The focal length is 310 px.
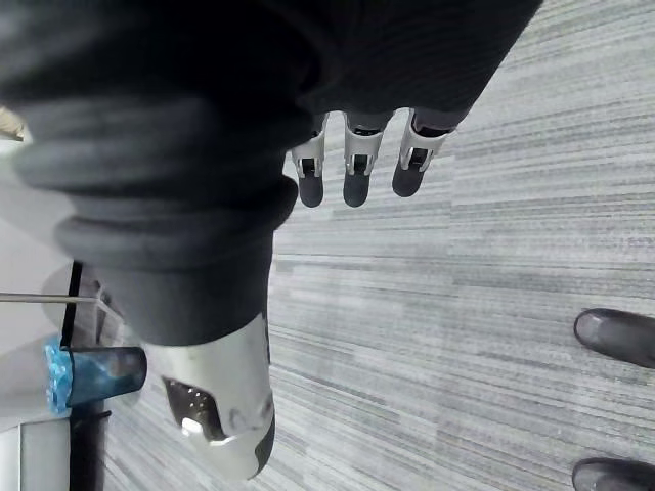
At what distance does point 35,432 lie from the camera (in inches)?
48.34

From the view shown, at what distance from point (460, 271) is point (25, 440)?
5.520 ft

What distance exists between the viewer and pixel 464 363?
561 mm

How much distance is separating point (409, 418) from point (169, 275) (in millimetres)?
670

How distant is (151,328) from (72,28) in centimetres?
4.4

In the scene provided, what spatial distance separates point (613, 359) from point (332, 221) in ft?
1.908

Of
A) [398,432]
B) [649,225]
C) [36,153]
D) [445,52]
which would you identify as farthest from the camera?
[398,432]

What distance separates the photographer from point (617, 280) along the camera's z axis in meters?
0.453

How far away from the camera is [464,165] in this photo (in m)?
0.605

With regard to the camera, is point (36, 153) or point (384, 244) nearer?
point (36, 153)

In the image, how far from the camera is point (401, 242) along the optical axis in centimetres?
66.3

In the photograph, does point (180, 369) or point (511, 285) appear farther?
point (511, 285)

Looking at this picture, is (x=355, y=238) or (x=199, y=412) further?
(x=355, y=238)

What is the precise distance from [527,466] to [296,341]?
522mm

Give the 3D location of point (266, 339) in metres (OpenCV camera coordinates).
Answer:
(-0.013, 0.020, 0.074)

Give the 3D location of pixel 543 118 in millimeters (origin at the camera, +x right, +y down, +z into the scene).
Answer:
(393, -241, 537)

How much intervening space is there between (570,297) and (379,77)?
0.576 m

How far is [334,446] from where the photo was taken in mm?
697

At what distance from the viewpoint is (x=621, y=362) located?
17.34 inches

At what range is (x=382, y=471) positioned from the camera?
62.4cm

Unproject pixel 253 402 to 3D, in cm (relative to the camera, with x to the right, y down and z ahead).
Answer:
(-1.4, 3.2, 6.8)

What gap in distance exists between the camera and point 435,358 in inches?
23.27

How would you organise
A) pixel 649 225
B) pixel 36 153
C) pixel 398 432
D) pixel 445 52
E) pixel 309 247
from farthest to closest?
pixel 309 247 > pixel 398 432 > pixel 649 225 > pixel 445 52 > pixel 36 153
